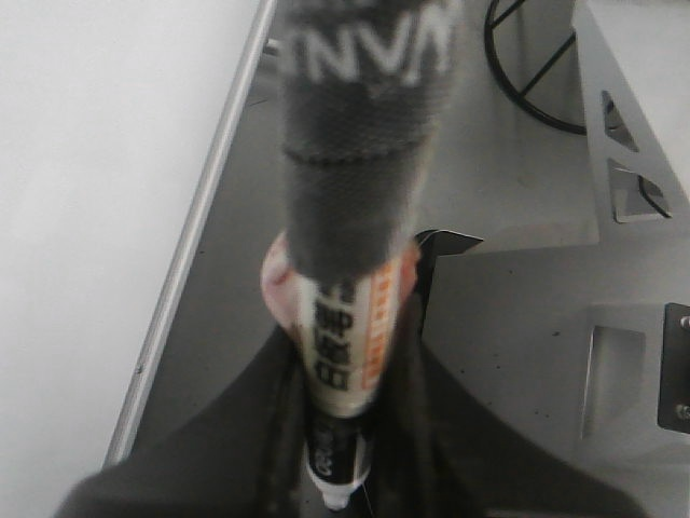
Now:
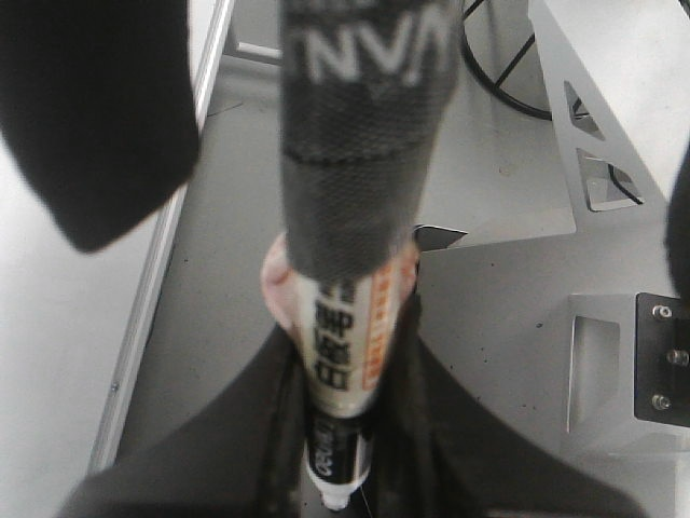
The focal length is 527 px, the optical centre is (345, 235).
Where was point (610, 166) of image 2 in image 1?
[641, 179]
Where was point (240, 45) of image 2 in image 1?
[270, 42]
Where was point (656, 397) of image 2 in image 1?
[680, 407]
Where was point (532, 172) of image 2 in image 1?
[551, 184]
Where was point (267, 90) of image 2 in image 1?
hidden
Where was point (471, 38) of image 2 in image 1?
[500, 48]
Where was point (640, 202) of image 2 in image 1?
[668, 216]
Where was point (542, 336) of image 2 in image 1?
[559, 344]
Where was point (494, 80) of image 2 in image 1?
[519, 90]
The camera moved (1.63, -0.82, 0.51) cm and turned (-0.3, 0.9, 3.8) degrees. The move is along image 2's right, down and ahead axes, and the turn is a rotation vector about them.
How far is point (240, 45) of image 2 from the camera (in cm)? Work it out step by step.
In image 1: (270, 42)
Lens distortion: small
Without the rotation = (270, 42) rotated by (0.3, -0.9, -3.8) degrees = (249, 44)
Shift in x = 249 - 240 = 9 px, too small to triangulate
Depth by eye ≈ 113.0 cm
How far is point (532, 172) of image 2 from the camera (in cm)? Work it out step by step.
In image 1: (551, 184)
Lens distortion: small
Without the rotation = (551, 184) rotated by (0.3, -0.9, -3.8) degrees = (538, 168)
Shift in x = 538 - 532 = 6 px, too small to triangulate
Depth by eye ≈ 121.1 cm
